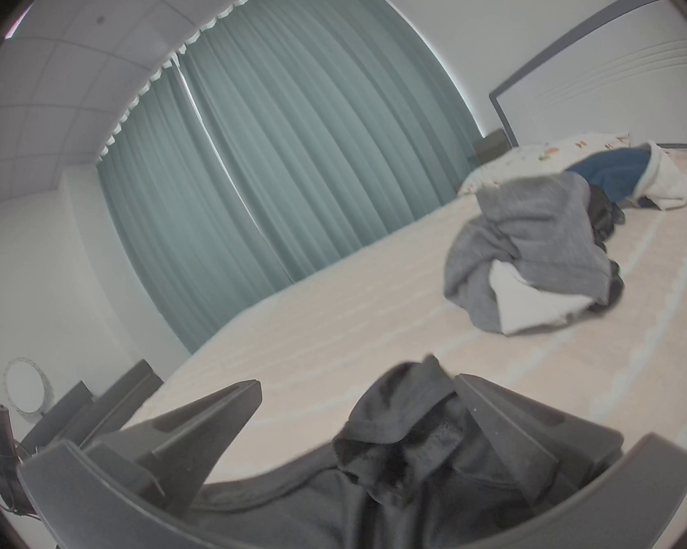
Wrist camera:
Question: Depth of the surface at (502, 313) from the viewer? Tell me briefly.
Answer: Depth: 18.0 cm.

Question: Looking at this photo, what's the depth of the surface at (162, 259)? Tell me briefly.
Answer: About 167.8 cm.

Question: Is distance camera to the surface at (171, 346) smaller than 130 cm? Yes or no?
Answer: No

